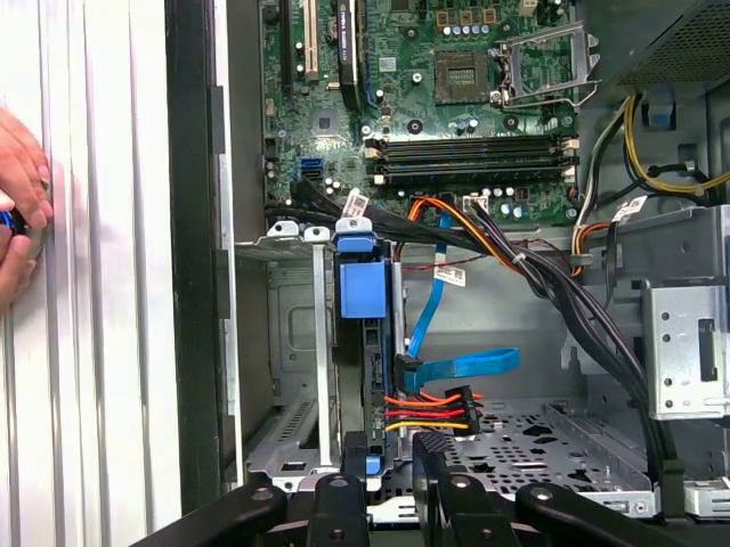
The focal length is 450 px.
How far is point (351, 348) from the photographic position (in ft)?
0.73

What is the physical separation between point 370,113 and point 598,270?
0.21 meters

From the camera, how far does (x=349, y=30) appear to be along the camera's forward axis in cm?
29.1

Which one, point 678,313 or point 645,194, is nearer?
point 678,313

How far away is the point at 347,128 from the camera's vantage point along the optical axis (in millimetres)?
361

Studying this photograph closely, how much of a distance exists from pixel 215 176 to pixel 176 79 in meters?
0.05

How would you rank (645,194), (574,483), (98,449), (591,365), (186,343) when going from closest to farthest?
(186,343)
(574,483)
(591,365)
(645,194)
(98,449)

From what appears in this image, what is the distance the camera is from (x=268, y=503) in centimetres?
10.2

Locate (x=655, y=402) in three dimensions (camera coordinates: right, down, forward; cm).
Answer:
(13.6, 5.7, 20.8)

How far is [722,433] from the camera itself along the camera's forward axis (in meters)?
0.21

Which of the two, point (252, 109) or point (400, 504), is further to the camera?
point (252, 109)

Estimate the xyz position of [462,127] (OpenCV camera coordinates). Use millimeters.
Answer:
(78, -120, 352)

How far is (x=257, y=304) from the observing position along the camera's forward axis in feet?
1.10

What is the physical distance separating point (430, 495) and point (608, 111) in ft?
1.18

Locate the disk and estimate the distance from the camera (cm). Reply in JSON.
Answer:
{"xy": [365, 375], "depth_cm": 22.3}

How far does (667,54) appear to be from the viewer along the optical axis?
0.915 feet

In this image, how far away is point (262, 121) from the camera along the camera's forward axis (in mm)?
364

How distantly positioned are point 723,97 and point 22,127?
0.57 m
